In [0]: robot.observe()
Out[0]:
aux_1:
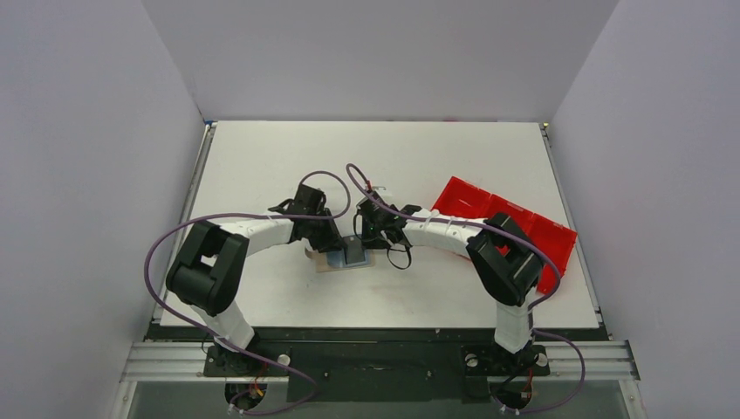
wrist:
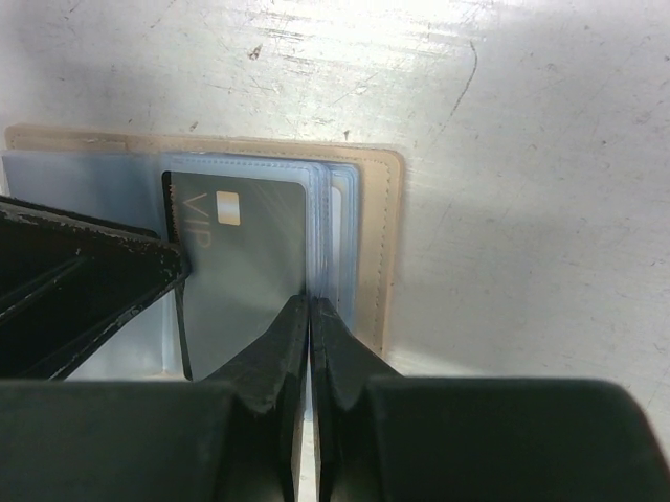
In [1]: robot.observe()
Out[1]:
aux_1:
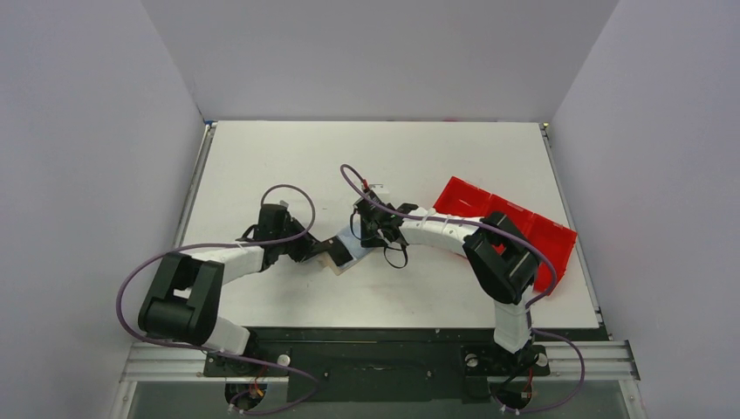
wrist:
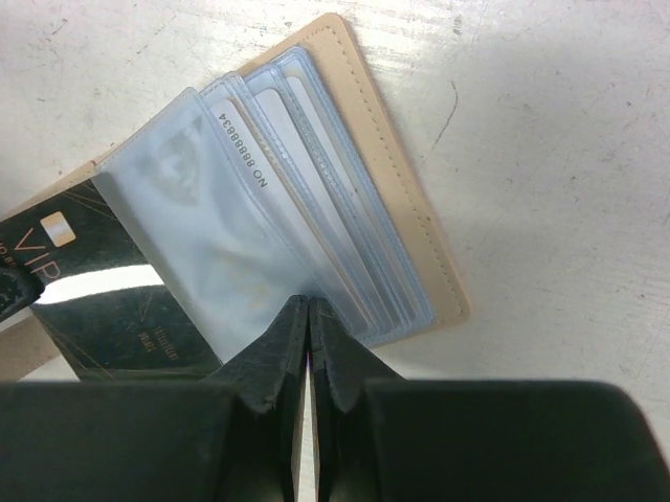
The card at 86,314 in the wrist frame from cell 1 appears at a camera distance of 0.165m.
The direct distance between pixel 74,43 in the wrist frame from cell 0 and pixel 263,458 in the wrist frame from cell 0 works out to 0.168m.
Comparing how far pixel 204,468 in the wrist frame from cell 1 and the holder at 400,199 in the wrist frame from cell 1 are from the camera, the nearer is pixel 204,468 in the wrist frame from cell 1.
